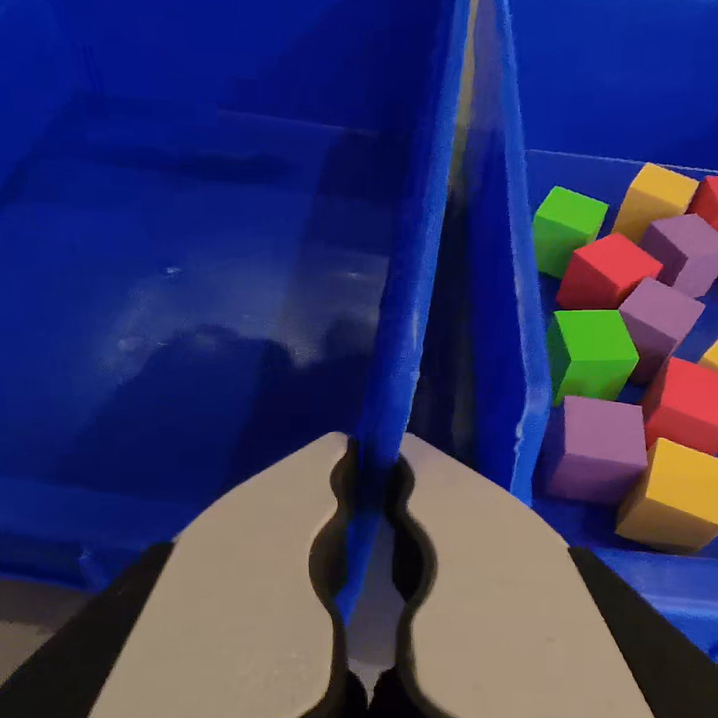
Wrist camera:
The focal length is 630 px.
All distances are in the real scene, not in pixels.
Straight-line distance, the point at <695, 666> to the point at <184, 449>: 17.9 cm.
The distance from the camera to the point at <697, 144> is 35.4 cm.
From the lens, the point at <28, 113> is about 33.5 cm away.
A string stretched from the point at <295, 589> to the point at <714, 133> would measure 35.6 cm.
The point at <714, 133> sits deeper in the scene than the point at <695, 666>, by 28.0 cm.
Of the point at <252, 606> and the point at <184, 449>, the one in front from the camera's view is the point at <252, 606>.
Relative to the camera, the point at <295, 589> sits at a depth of 8.2 cm.
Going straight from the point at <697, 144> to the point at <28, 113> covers 33.2 cm.
